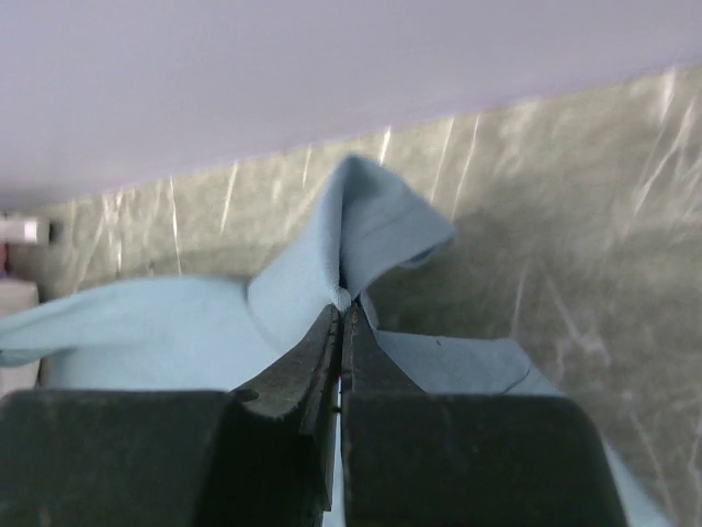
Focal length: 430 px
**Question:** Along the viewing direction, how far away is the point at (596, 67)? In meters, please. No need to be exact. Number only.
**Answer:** 0.22

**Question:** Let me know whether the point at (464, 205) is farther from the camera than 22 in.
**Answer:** No.

